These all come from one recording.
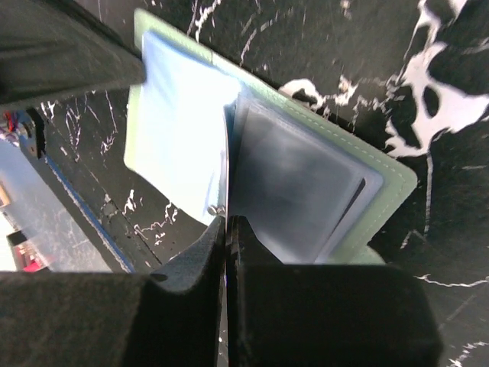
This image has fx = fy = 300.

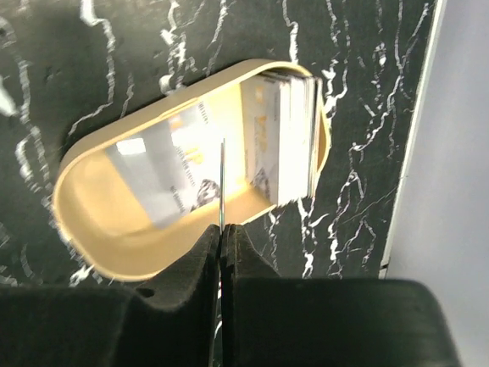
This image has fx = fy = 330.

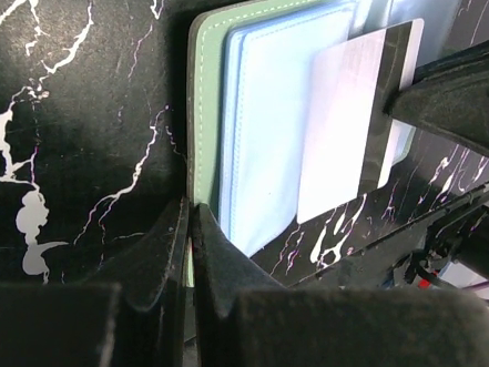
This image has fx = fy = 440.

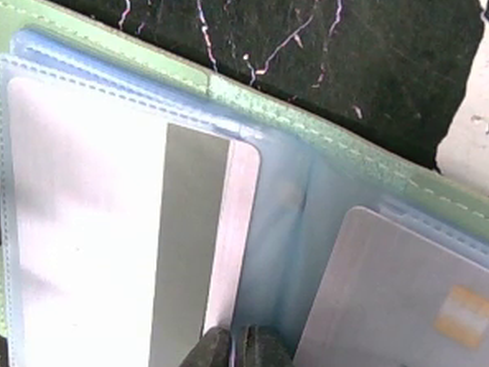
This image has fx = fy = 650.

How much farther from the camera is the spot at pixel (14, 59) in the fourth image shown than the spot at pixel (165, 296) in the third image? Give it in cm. 7.5 centimetres
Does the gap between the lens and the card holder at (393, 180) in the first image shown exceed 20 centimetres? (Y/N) N
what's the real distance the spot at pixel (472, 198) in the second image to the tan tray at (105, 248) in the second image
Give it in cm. 35.9 centimetres
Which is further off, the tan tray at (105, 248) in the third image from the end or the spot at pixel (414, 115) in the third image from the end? the spot at pixel (414, 115) in the third image from the end
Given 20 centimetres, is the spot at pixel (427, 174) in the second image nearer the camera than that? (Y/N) N
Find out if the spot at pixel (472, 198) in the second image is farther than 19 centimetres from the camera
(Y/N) Y
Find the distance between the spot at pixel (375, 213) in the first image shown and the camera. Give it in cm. 11.9 centimetres
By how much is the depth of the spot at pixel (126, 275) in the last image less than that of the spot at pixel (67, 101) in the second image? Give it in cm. 5.7 centimetres
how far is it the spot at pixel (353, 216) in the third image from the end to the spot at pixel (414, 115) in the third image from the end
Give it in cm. 12.1 centimetres
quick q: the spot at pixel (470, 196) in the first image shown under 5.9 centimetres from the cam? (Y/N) N
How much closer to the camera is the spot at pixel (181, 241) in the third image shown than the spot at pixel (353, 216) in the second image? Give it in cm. 25.4 centimetres
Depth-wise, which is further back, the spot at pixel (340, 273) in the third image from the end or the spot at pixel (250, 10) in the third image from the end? the spot at pixel (340, 273) in the third image from the end
